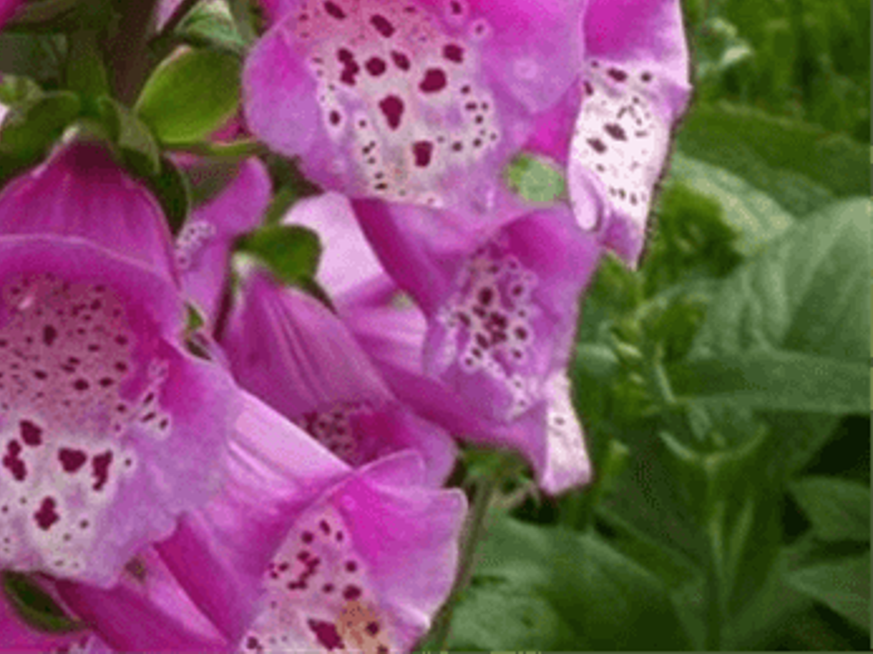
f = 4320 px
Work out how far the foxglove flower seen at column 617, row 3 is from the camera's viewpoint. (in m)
About 0.431 meters from the camera.
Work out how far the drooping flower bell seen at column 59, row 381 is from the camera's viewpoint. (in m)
About 0.416 meters from the camera.
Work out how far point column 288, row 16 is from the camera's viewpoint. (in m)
About 0.409 meters from the camera.
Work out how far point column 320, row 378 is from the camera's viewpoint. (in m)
About 0.477 meters from the camera.
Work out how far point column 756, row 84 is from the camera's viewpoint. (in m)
About 0.866 meters from the camera.
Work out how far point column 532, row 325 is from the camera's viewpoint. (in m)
About 0.451 meters from the camera.
